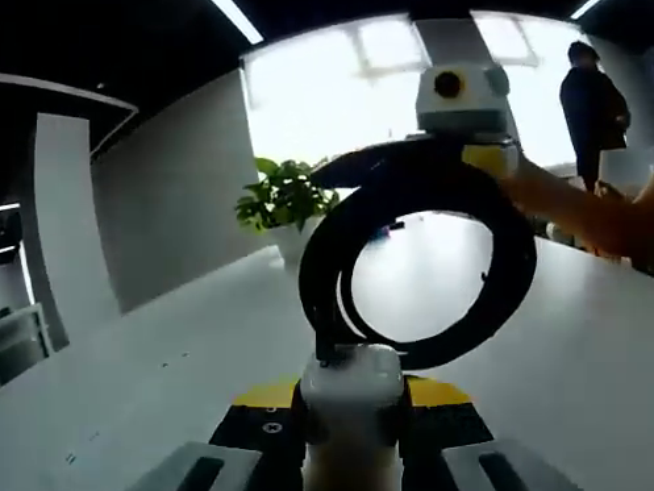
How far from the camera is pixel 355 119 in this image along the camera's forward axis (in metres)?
2.186

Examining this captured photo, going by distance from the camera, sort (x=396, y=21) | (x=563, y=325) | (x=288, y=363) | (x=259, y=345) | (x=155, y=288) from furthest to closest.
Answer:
1. (x=155, y=288)
2. (x=396, y=21)
3. (x=259, y=345)
4. (x=288, y=363)
5. (x=563, y=325)

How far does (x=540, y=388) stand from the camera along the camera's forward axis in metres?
0.120

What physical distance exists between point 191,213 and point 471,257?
8.529ft

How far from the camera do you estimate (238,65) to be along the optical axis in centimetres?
222.6

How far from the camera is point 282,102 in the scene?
7.441ft

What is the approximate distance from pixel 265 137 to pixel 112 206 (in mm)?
2151

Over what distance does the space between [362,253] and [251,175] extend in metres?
1.860

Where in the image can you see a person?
[595,117]

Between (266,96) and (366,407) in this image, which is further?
(266,96)

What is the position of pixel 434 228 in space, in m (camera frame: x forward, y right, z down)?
(0.886, 0.361, -0.059)

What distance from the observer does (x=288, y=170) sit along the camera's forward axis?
0.876m

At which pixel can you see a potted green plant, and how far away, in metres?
[284, 199], 0.860 metres

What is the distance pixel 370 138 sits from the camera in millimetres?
2191

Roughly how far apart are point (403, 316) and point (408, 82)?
2.392 metres

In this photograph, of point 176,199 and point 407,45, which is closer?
point 407,45

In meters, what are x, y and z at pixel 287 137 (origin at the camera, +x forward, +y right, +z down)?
(2.309, -0.356, -0.947)

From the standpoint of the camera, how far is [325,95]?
219.6 cm

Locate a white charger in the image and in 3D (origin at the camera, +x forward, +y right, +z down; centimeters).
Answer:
(353,382), at (8.5, 0.8, 4.5)

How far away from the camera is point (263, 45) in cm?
214.1
